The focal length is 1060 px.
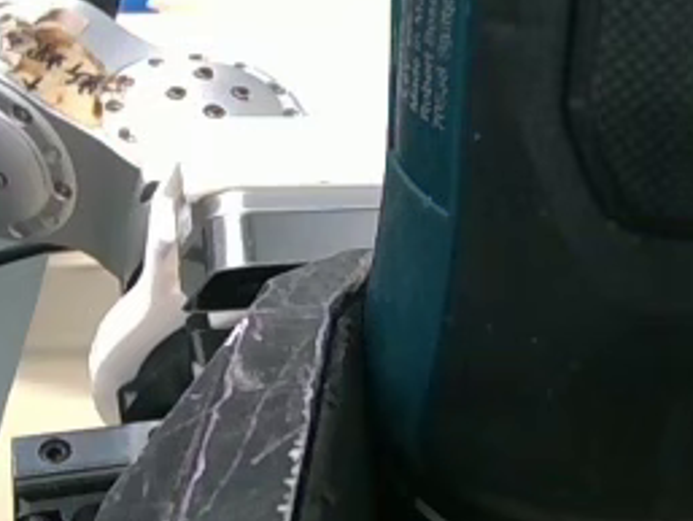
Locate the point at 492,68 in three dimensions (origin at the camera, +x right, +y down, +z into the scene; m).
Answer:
(0.009, -0.011, 0.062)

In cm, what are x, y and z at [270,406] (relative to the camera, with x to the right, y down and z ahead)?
(-0.4, 0.9, 7.0)

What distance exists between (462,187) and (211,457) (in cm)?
2.2

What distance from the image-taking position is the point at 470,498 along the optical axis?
76 millimetres

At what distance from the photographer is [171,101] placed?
26.9 centimetres

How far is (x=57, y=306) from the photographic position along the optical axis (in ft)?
1.145

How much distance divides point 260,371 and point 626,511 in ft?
0.088

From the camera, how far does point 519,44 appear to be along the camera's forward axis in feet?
0.200

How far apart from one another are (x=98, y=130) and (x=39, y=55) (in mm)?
27

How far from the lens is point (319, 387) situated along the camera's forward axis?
2.80 inches

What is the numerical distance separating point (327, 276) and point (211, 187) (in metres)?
0.096

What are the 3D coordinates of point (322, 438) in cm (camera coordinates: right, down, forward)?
(-0.1, 1.1, 6.7)

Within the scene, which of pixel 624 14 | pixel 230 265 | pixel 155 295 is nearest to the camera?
pixel 624 14

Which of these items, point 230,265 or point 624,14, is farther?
point 230,265

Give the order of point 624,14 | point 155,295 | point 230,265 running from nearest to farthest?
point 624,14, point 230,265, point 155,295

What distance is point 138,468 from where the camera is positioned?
0.223 feet

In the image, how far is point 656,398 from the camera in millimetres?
68

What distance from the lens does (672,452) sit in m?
0.071

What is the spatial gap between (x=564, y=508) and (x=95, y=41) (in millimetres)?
235

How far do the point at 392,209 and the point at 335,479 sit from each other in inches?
0.72

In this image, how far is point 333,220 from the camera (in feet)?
0.590

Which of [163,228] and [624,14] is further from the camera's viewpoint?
[163,228]
